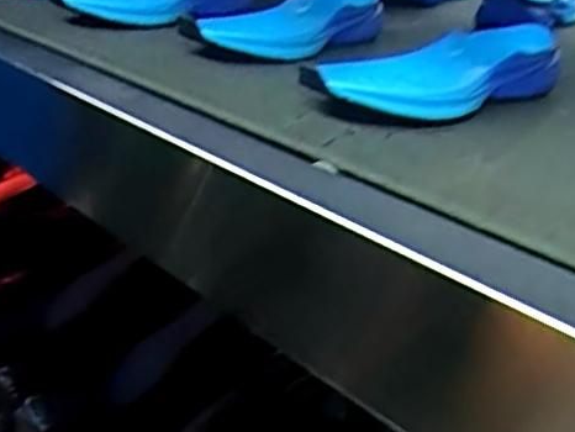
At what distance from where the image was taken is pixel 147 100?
1.666ft

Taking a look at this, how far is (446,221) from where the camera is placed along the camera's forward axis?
1.192 ft

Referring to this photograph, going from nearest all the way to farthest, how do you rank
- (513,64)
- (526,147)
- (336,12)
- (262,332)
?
(526,147) < (513,64) < (336,12) < (262,332)

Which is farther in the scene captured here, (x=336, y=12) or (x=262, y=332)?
(x=262, y=332)

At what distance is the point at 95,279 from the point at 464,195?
0.826 m

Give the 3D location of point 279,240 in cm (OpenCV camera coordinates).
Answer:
(-1.1, 3.3, 101.0)

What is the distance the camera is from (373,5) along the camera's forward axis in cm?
74.8

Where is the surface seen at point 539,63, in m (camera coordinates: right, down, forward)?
(0.194, -0.117, 0.560)

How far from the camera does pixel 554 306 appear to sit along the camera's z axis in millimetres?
285

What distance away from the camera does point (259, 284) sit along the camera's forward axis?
96.7cm

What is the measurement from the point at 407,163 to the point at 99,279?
2.548 feet

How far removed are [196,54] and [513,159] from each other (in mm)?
333

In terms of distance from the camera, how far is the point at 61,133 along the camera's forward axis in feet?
2.690

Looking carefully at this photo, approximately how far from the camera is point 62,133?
0.826 meters

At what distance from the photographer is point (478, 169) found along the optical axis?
0.433 meters

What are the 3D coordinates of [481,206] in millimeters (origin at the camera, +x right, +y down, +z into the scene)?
(102, -5, 384)

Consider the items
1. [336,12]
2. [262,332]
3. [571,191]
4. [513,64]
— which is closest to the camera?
[571,191]

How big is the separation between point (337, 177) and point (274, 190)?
0.051 m

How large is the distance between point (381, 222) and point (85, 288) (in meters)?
0.850

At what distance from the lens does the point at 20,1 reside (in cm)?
83.1

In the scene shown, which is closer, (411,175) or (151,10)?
(411,175)

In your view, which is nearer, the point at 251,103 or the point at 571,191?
the point at 571,191

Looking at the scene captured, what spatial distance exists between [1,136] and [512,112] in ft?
1.797
